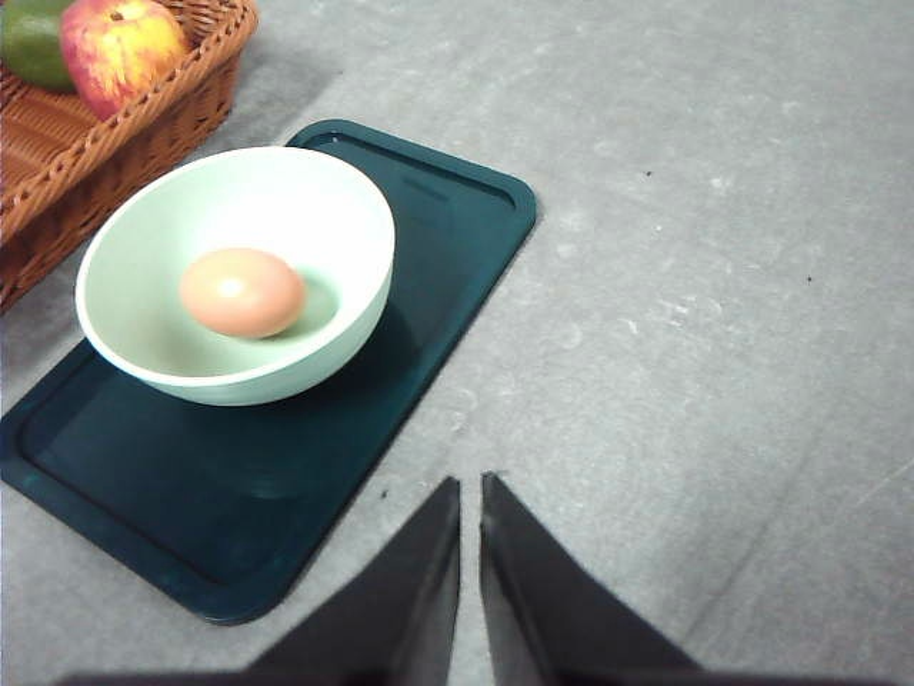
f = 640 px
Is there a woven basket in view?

Yes, there is a woven basket at the upper left.

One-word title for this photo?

Breakfast

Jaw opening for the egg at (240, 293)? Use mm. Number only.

54

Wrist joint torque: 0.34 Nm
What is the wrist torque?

0.34 Nm

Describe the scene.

A pale green bowl holding a brown egg sits on a dark teal tray on a grey surface. A woven basket with a red and yellow fruit and something green is at the upper left. Dark gripper fingers reach in from the bottom edge.

